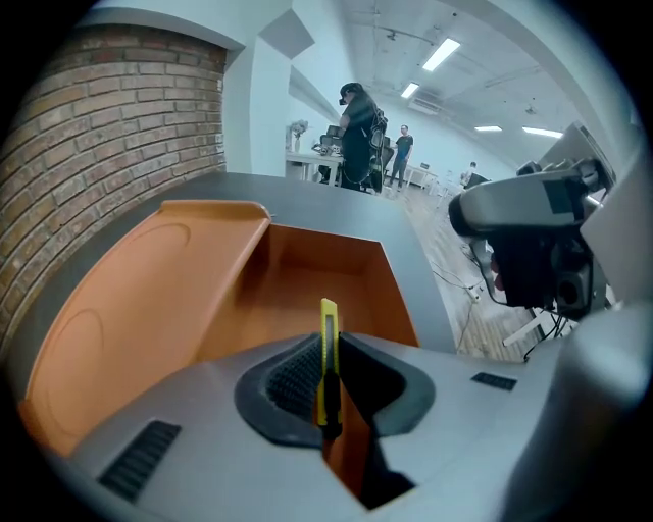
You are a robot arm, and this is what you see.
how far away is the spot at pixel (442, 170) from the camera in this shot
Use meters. 3.919 meters
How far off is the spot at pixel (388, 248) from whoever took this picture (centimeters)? 25.0 centimeters
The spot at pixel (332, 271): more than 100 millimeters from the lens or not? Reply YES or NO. YES
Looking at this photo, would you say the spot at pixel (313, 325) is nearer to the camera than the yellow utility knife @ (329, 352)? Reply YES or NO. NO
